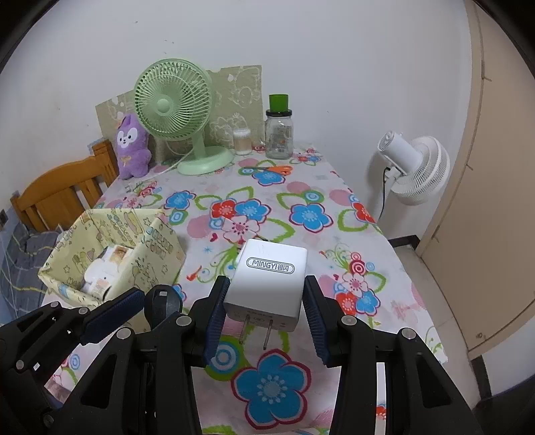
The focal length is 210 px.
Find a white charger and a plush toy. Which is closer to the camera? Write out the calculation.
White charger: pixel (264, 293), depth: about 10.1 cm
Plush toy: pixel (132, 138), depth: about 49.3 cm
Comparison: 10.1 < 49.3
Closer: white charger
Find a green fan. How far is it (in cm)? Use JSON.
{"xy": [173, 97], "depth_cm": 34.5}
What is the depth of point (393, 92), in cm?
54.4
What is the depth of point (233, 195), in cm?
43.8
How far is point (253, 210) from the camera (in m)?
0.391
